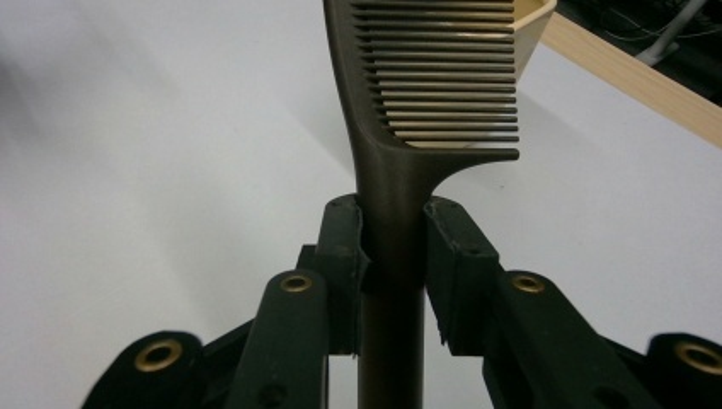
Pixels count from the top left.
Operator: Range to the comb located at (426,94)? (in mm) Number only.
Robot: 83
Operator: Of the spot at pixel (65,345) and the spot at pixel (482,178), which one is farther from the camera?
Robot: spot at pixel (482,178)
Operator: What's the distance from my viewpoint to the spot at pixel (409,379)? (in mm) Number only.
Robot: 87
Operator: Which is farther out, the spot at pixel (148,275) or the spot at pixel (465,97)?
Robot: spot at pixel (148,275)
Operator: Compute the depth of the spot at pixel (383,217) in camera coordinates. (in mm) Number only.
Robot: 84
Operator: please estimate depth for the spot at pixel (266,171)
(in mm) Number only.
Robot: 271
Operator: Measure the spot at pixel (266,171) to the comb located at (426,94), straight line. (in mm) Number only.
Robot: 205
